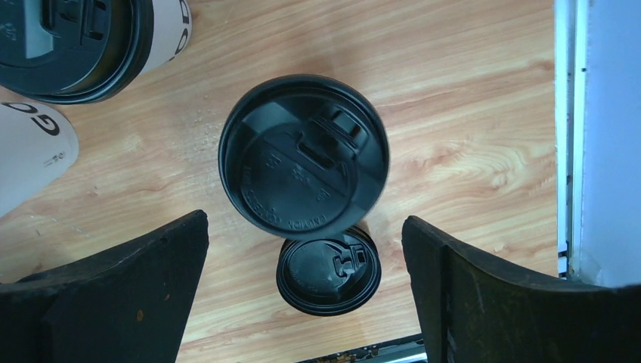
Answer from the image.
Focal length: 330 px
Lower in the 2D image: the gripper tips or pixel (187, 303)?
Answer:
pixel (187, 303)
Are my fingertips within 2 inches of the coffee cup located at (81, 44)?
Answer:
no
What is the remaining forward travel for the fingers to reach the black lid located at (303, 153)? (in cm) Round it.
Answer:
3 centimetres
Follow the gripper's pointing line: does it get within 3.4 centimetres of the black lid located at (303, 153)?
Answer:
yes
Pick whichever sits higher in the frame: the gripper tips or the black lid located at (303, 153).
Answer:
the black lid located at (303, 153)
